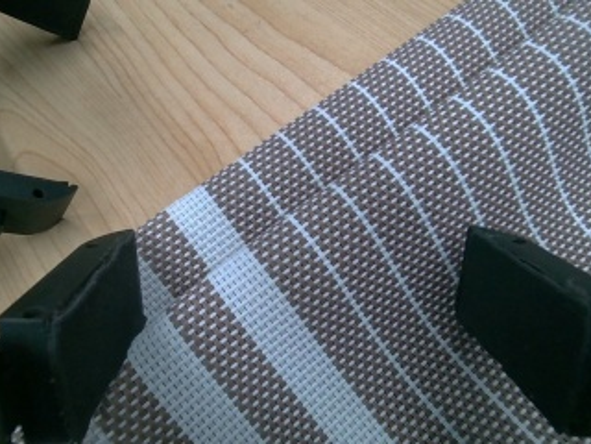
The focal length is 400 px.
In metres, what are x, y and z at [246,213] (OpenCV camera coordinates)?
(-0.012, -0.002, 0.098)

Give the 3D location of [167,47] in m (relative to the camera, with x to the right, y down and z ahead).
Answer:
(-0.055, -0.075, 0.168)

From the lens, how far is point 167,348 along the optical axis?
83mm

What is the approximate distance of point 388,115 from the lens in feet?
0.34

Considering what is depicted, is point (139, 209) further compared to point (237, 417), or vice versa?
point (139, 209)

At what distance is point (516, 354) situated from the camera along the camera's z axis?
0.07m

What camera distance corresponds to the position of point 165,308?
9.3 centimetres

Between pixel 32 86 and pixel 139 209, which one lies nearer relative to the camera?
pixel 139 209

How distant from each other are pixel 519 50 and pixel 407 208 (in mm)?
51

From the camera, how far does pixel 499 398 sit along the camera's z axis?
0.301 feet

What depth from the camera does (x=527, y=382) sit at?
0.07 m

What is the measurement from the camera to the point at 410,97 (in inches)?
4.17

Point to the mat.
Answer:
(390, 185)

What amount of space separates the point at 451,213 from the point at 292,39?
106mm

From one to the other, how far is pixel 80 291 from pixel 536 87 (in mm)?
109

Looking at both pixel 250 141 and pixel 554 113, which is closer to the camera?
pixel 554 113

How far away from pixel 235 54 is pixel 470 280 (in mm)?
126

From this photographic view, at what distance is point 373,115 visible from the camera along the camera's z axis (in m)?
0.10
